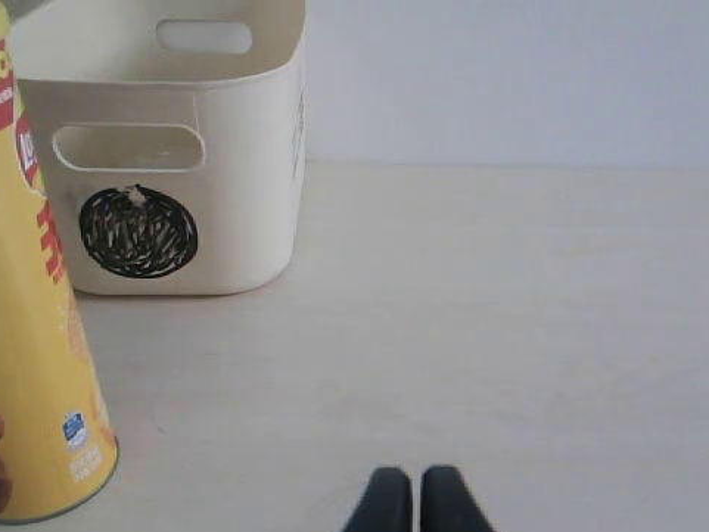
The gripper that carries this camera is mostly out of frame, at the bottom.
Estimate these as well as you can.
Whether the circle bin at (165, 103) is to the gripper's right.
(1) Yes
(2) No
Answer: 2
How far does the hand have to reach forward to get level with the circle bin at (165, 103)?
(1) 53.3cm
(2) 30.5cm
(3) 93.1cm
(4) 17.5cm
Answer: 2
